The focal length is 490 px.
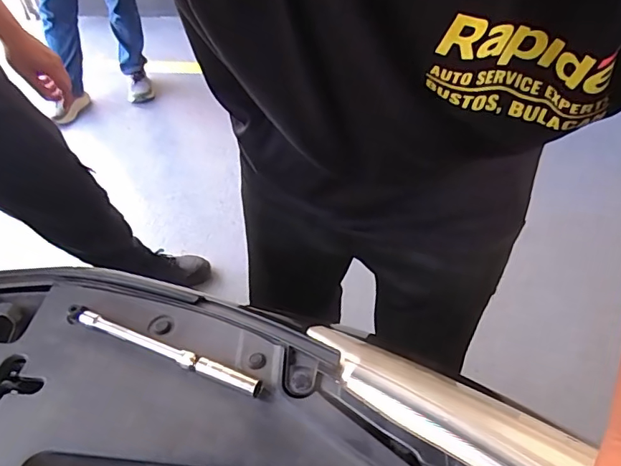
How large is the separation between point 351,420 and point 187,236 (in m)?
1.308

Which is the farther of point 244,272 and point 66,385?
point 244,272

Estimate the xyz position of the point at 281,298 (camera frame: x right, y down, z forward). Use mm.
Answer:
(-42, 95, 703)

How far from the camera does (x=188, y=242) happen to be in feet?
5.365

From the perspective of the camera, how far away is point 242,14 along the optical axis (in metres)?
0.230

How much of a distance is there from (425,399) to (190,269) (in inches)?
44.81

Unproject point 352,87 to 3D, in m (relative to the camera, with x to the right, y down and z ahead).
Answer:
(0.024, -0.083, 0.277)

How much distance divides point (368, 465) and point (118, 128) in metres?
2.225

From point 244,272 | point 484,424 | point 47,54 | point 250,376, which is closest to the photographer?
point 484,424

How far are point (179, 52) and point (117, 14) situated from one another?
1.114 ft

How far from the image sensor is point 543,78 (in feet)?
0.745

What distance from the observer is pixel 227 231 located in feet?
5.395

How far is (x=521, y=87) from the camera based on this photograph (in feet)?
0.778

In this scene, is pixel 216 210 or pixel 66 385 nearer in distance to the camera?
pixel 66 385

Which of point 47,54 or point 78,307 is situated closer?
point 78,307

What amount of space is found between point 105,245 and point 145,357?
75.9cm

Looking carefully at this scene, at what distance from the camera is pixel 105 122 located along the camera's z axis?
2288mm

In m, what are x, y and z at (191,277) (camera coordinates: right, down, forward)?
(-0.354, 0.134, 1.452)

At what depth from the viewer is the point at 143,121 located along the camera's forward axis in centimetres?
238.6

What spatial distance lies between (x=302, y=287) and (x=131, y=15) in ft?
6.629

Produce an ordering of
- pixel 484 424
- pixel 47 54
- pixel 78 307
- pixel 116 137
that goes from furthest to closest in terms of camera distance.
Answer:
pixel 116 137, pixel 47 54, pixel 78 307, pixel 484 424

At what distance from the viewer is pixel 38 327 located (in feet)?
1.843

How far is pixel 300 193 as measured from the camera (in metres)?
0.500
